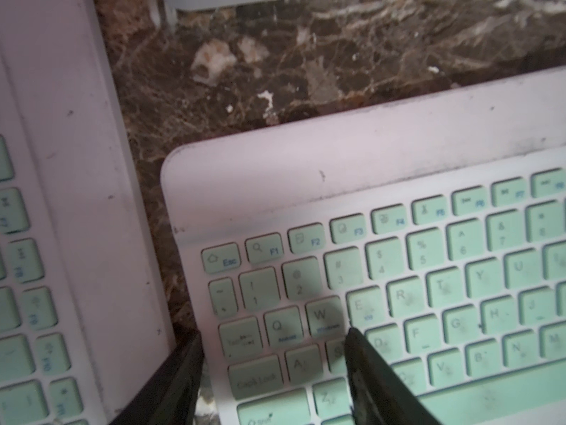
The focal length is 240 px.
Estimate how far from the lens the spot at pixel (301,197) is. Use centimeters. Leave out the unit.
8.8
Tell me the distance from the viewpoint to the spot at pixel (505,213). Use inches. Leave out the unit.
3.9
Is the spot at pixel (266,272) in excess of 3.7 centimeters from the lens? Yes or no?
yes
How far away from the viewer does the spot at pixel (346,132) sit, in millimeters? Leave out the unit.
88
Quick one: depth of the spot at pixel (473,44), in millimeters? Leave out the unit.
101
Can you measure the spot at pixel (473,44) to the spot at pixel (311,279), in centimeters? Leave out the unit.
11.2
